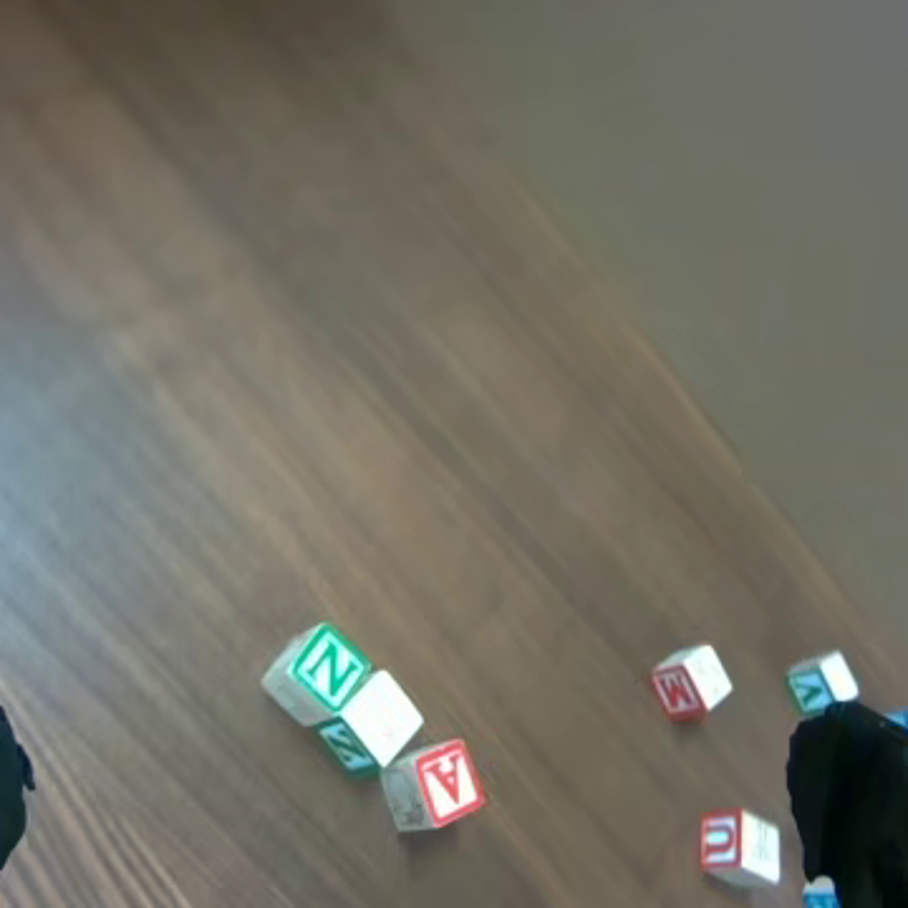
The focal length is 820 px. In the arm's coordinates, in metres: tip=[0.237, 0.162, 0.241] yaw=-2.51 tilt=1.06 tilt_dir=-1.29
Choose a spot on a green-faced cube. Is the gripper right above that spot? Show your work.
Green-faced cube: pixel (321, 669)
Going straight down, the gripper lands at: (28, 844)
Gap right in the image ≈ 0.096 m
Gap up in the image ≈ 0.070 m
Image right, in the arm's axes = (cos(yaw), sin(yaw)) = (cos(-2.51), sin(-2.51)) = (-0.807, -0.590)
Image up, in the arm's axes = (-sin(yaw), cos(yaw)) = (0.590, -0.807)
Move = gap right * image right + gap up * image up = 0.096 * (-0.807, -0.590) + 0.070 * (0.590, -0.807) = (-0.036, -0.113) m
Target = tip + move = (0.237, 0.162) + (-0.036, -0.113) = (0.201, 0.049) m
Length of the move = sqrt((-0.036)^2 + (-0.113)^2) = 0.119 m
Lined up (within 0.02 m)? 0.119 >= 0.02, so no
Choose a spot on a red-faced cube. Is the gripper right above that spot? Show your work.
Red-faced cube: pixel (689, 679)
Going straight down, the gripper lands at: (28, 844)
Gap right in the image ≈ 0.330 m
Gap up in the image ≈ 0.099 m
Image right, in the arm's axes = (cos(yaw), sin(yaw)) = (cos(-2.51), sin(-2.51)) = (-0.807, -0.590)
Image up, in the arm's axes = (-sin(yaw), cos(yaw)) = (0.590, -0.807)
Move = gap right * image right + gap up * image up = 0.330 * (-0.807, -0.590) + 0.099 * (0.590, -0.807) = (-0.208, -0.275) m
Target = tip + move = (0.237, 0.162) + (-0.208, -0.275) = (0.029, -0.113) m
Length of the move = sqrt((-0.208)^2 + (-0.275)^2) = 0.345 m
Lined up (within 0.02 m)? 0.345 >= 0.02, so no
